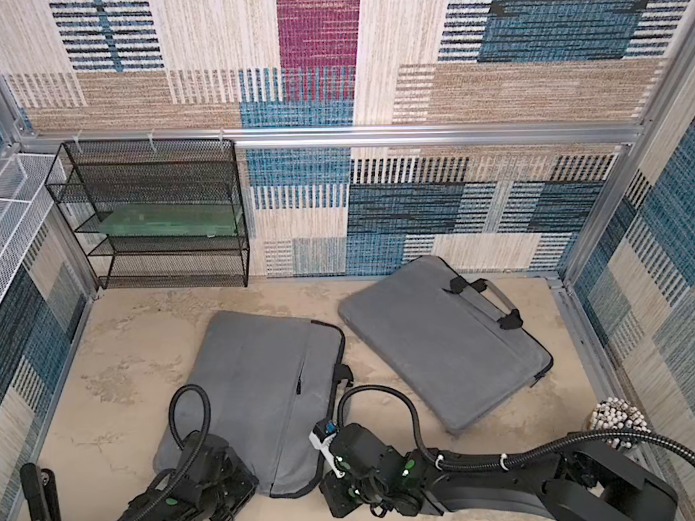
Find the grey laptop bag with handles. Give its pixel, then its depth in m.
(463, 357), 1.036 m
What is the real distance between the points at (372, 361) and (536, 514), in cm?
57.5
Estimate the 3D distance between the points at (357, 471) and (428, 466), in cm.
11.0
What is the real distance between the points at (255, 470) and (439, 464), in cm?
37.9
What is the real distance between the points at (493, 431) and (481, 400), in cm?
6.3
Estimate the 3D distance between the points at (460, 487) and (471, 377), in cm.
47.0
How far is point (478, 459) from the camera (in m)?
0.59
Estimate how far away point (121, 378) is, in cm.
105.9
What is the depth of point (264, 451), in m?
0.92
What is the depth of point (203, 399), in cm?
72.6
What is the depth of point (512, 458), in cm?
55.5
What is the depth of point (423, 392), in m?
1.00
